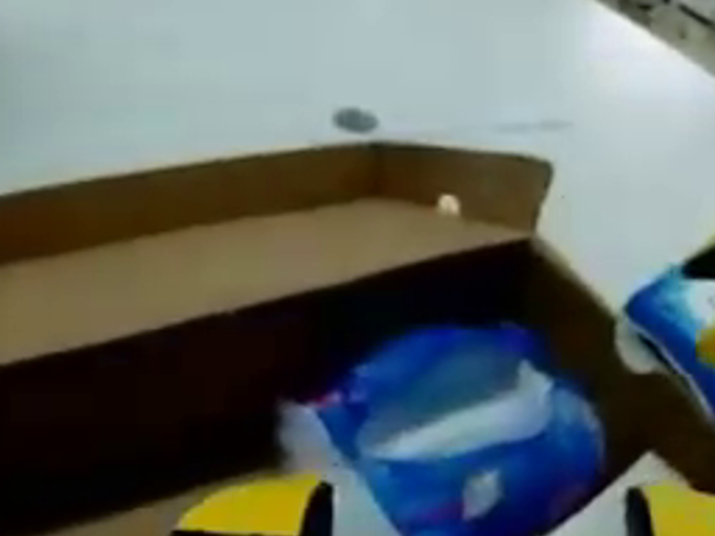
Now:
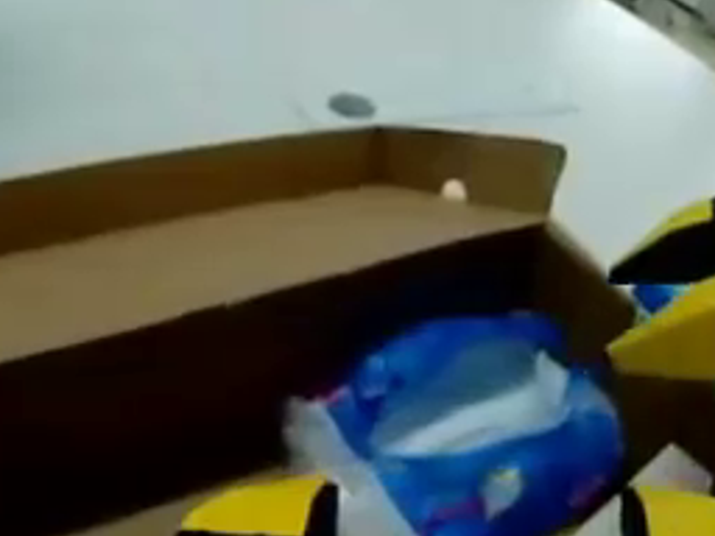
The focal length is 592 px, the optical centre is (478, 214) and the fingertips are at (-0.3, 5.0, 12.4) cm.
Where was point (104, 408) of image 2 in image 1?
[109, 406]
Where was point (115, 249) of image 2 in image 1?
[124, 257]
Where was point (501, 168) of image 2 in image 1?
[492, 184]
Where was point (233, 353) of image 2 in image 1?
[230, 357]
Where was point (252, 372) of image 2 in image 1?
[248, 376]
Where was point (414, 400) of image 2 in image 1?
[401, 406]
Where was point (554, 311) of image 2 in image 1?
[538, 323]
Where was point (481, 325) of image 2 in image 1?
[468, 335]
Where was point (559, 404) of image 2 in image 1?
[541, 413]
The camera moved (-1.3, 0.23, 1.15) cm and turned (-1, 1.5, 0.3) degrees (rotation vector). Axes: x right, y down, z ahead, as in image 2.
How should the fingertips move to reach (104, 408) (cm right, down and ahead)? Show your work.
In image 1: (109, 406)
Lens distortion: too large to triangulate
Depth ≈ 17.1 cm
Right of the camera ≈ -13.2 cm
Down from the camera ≈ 6.9 cm
From the fingertips = (right, down, depth) − fingertips = (-13.2, 6.9, 17.1) − (-0.3, 5.0, 12.4) = (-12.9, 1.9, 4.7) cm
Between the fingers? no
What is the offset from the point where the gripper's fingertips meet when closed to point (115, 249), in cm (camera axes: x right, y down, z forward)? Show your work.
In image 1: (124, 257)
Lens distortion: too large to triangulate
Depth ≈ 24.9 cm
Right of the camera ≈ -17.7 cm
Down from the camera ≈ 1.7 cm
From the fingertips = (right, down, depth) − fingertips = (-17.7, 1.7, 24.9) − (-0.3, 5.0, 12.4) = (-17.4, -3.3, 12.5) cm
Between the fingers? no
